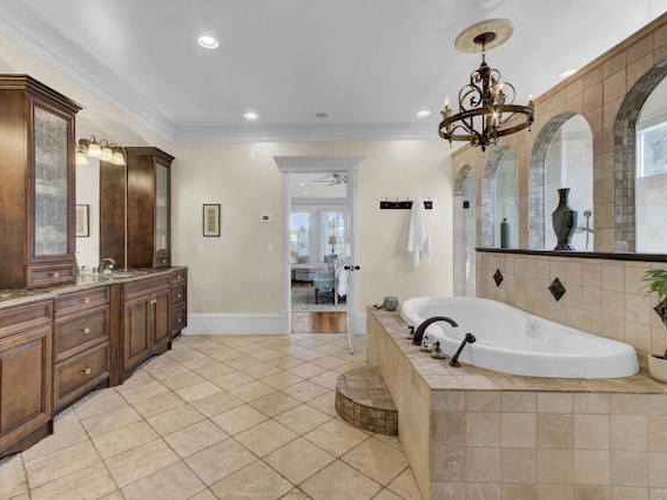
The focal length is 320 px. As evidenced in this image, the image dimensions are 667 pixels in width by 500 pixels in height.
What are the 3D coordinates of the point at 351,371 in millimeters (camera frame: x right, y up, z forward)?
(134, -924, 2407)

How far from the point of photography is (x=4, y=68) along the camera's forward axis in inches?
77.4

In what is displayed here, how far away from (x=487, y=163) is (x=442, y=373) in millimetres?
2724

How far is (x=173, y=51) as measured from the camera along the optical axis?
2.38 metres

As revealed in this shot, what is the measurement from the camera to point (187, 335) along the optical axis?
155 inches

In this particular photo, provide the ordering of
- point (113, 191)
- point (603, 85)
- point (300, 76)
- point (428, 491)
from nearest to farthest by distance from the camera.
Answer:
point (428, 491), point (603, 85), point (300, 76), point (113, 191)

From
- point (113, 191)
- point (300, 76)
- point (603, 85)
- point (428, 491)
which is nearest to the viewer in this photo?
point (428, 491)

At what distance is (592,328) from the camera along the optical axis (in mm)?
1972

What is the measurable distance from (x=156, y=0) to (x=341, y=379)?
270cm

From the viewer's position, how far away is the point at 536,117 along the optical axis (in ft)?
8.89

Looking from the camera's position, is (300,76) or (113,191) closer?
(300,76)

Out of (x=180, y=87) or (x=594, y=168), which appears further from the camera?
(x=180, y=87)

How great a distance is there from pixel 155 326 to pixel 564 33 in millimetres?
4124

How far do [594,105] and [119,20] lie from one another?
3.20m

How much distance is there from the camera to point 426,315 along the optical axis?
2748 mm

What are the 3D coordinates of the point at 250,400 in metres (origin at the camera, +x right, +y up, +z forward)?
(-0.62, -1.11, 2.32)

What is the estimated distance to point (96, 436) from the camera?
1.88m

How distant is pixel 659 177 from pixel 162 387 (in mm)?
4936

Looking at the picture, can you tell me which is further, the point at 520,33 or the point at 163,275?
the point at 163,275

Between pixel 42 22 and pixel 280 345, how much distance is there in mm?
3276

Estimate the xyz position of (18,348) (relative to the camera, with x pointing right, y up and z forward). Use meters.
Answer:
(-1.70, -0.53, 1.65)

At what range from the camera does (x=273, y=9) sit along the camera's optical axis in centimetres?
198

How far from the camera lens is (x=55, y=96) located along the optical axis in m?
2.08
